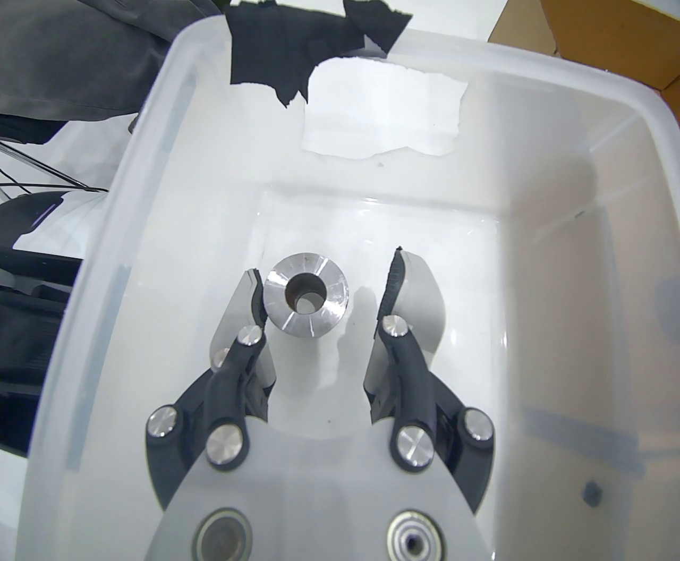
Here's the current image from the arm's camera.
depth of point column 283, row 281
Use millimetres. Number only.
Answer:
114
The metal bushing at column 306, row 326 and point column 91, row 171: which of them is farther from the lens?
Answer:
point column 91, row 171
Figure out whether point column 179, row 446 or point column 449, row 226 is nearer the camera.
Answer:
point column 179, row 446
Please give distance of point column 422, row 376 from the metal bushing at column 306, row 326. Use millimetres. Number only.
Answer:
52
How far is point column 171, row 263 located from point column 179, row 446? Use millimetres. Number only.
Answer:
74
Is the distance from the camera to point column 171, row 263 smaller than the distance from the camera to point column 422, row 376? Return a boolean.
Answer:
false
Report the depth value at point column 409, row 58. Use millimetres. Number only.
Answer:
91
